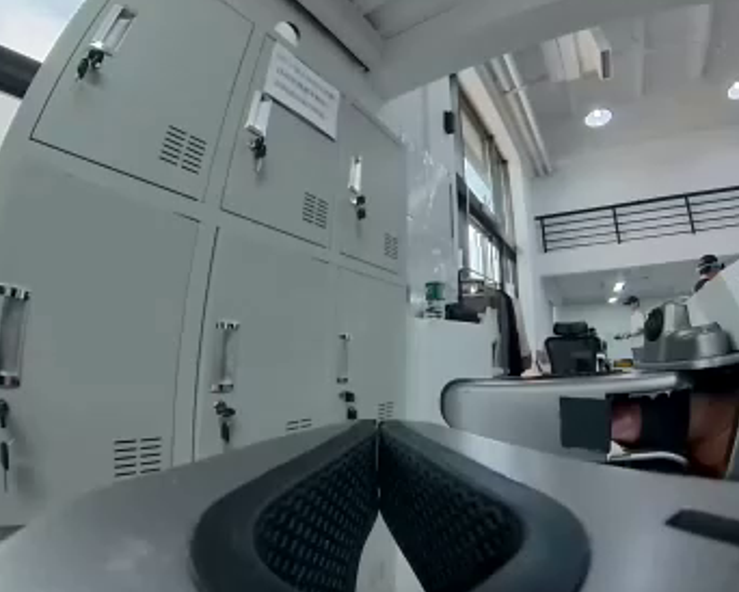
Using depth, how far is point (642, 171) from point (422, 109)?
16.7 feet
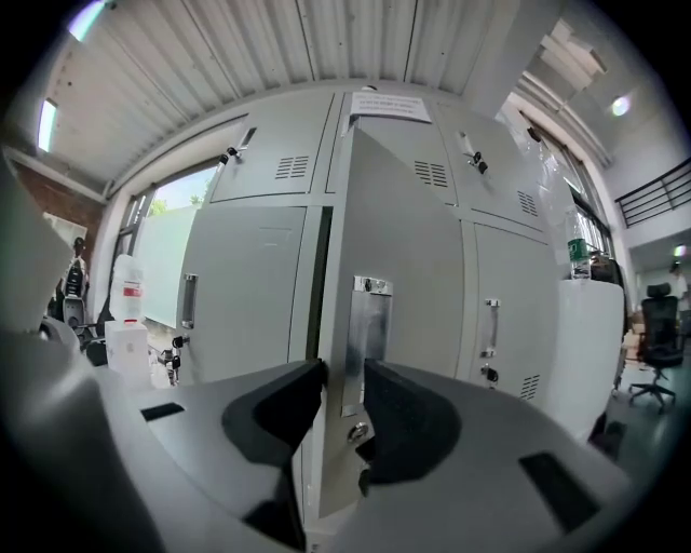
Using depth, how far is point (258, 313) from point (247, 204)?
0.7 feet
